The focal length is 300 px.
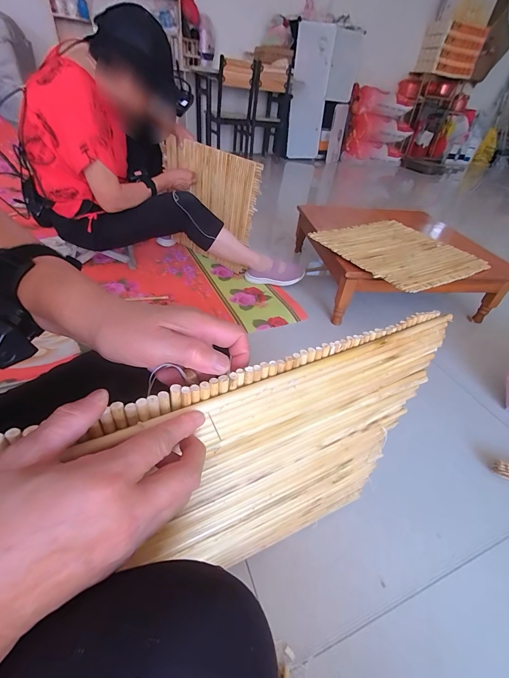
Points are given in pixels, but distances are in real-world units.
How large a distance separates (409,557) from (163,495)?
61.7cm

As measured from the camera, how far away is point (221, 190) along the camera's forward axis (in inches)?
46.87

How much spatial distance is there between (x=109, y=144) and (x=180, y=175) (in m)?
0.259

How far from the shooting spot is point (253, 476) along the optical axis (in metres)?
0.335

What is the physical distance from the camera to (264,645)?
0.503 feet

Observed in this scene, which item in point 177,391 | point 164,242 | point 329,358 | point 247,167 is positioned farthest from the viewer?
point 164,242

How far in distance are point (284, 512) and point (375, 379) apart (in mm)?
261

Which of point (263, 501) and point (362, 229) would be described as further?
point (362, 229)

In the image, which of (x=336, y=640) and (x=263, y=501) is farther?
(x=336, y=640)

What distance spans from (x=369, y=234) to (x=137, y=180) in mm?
892

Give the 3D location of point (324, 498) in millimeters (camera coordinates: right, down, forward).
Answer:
(118, 268, 502)

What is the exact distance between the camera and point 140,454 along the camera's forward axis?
6.63 inches

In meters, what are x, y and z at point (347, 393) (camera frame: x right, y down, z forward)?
(0.102, 0.060, 0.326)

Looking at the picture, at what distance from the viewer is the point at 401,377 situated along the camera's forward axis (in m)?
0.369

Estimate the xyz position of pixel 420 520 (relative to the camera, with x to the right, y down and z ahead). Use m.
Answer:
(0.339, 0.370, 0.608)

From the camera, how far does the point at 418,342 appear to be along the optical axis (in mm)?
340

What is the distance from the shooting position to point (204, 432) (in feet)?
0.791

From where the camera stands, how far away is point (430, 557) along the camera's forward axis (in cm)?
56.1

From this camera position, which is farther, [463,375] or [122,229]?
[122,229]

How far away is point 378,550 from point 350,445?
1.066ft

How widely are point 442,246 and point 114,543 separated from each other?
1.344 metres

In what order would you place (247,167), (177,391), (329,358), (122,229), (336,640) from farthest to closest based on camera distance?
(122,229) → (247,167) → (336,640) → (329,358) → (177,391)

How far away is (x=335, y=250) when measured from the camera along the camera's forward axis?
3.501 ft
